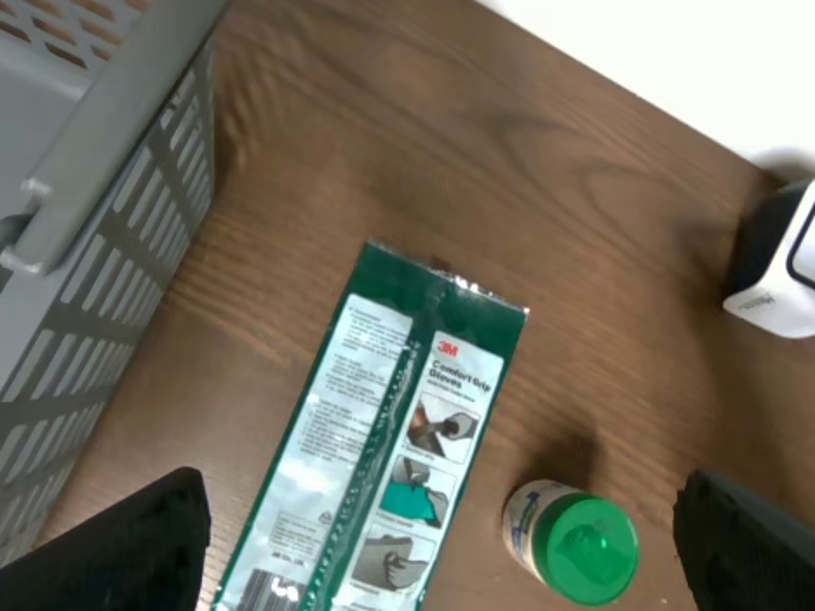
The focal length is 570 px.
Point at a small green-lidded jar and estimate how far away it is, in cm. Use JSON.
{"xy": [570, 535], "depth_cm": 35.8}
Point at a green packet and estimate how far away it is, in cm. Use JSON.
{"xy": [361, 491], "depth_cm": 39.5}
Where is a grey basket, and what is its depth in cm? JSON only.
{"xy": [47, 166], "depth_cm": 13.7}
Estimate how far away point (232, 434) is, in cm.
39.3
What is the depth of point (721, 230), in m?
0.525
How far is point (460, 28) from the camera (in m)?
0.490
